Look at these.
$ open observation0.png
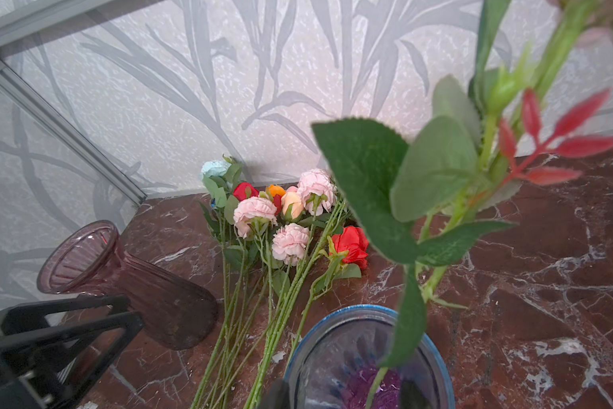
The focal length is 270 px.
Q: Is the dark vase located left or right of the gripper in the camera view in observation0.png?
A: Left.
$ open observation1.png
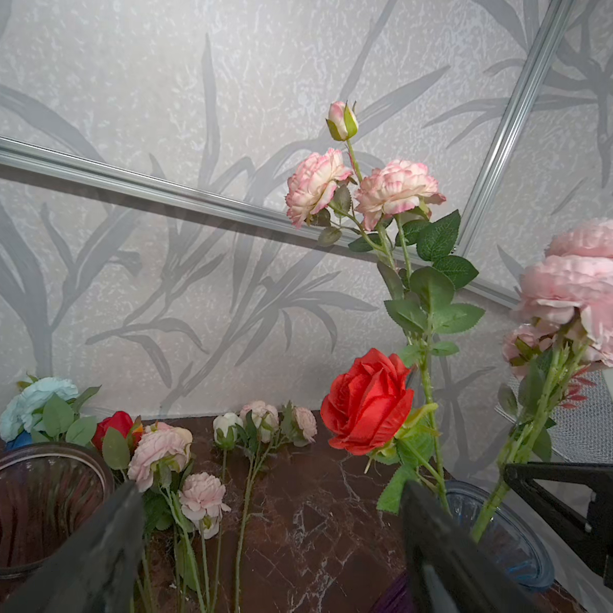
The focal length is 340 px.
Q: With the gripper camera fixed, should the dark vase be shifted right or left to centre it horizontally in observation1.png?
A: Right.
